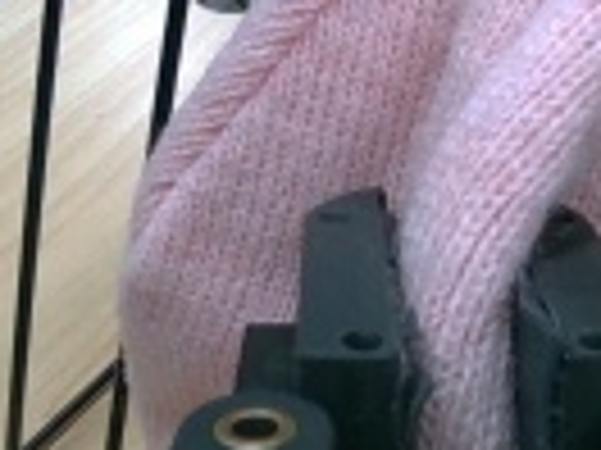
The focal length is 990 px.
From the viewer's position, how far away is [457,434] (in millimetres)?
88

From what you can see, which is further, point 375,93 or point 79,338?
point 79,338

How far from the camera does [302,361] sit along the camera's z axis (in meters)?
0.08

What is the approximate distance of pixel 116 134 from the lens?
14.92 inches

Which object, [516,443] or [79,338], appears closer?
[516,443]

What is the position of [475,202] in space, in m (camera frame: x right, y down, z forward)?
(0.016, -0.002, 0.089)

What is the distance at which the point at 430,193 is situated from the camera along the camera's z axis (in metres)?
0.09

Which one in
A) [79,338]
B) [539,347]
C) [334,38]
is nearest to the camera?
[539,347]

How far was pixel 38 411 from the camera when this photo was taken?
0.986 feet

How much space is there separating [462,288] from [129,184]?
0.925 ft

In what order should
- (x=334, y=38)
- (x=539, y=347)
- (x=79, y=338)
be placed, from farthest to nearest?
(x=79, y=338), (x=334, y=38), (x=539, y=347)

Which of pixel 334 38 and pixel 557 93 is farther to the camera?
pixel 334 38

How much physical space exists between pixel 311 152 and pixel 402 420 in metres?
0.04

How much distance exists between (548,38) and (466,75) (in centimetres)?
1.2

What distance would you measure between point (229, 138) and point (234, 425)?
0.06 metres

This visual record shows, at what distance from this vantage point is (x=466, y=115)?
9.2cm

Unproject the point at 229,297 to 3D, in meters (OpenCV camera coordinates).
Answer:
(-0.009, 0.010, 0.132)

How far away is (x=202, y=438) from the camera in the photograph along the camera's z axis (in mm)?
69

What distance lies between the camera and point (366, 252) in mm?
94

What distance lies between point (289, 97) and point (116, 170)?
0.26 m

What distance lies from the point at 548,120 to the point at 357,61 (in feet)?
0.10

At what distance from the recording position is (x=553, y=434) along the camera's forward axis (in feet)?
0.26

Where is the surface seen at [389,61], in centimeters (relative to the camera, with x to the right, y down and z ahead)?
(1.0, -1.8, 11.0)
